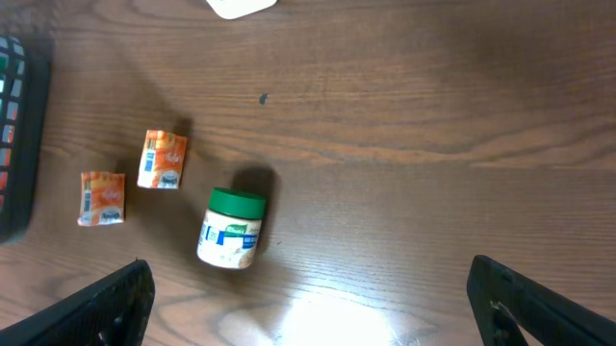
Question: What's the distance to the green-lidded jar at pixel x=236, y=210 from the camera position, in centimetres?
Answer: 34.9 centimetres

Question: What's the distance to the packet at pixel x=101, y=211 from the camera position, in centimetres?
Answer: 43.0 centimetres

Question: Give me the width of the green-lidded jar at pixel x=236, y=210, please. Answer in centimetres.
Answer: 6.5 centimetres

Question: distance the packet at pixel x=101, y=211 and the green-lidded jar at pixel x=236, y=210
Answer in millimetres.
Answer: 221 millimetres

